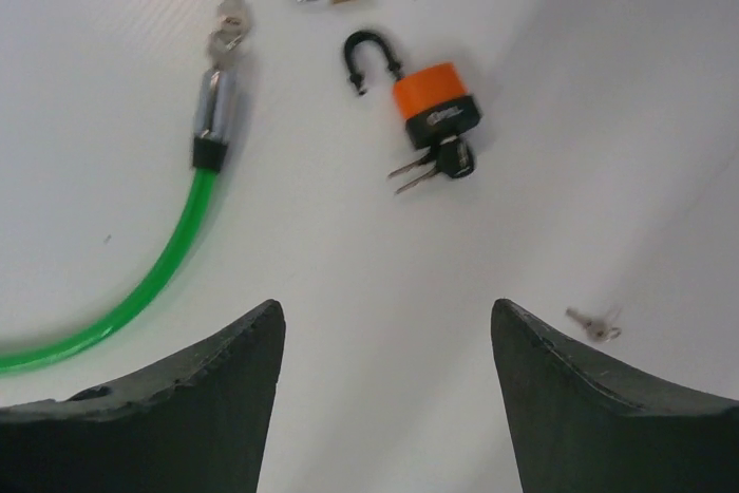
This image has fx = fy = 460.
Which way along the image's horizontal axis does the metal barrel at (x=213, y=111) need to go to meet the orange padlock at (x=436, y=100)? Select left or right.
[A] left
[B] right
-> B
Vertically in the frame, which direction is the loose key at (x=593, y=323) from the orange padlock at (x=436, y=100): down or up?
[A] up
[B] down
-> B
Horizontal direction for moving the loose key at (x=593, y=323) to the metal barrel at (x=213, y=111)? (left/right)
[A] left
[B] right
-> A
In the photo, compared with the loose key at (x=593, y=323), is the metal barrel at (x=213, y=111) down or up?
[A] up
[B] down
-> A
